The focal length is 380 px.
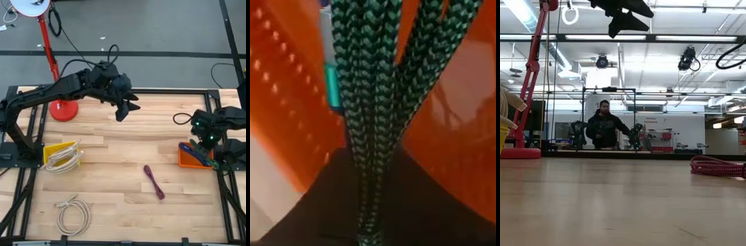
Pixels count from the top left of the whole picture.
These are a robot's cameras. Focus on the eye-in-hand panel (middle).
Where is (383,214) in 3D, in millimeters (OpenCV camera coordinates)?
(2, 20, 84)

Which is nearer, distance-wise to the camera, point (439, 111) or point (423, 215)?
point (423, 215)

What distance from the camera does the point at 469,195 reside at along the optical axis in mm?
194

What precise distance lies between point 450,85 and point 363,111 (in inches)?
4.43

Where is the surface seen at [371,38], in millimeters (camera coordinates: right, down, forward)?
(0, -20, 87)

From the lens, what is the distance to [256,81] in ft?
0.528

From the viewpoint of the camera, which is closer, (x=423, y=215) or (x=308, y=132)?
(x=423, y=215)

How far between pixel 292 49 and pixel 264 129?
59 millimetres

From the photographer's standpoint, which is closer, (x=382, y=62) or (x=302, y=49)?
(x=382, y=62)

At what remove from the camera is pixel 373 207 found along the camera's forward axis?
0.092m

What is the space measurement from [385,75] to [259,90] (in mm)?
87

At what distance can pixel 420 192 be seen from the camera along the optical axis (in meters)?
0.079

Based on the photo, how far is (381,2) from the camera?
3.29 inches

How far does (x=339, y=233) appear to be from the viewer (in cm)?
6.1

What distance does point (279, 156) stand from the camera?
15.4 centimetres

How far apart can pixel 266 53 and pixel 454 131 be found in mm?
106

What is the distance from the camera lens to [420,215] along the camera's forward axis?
0.070 meters
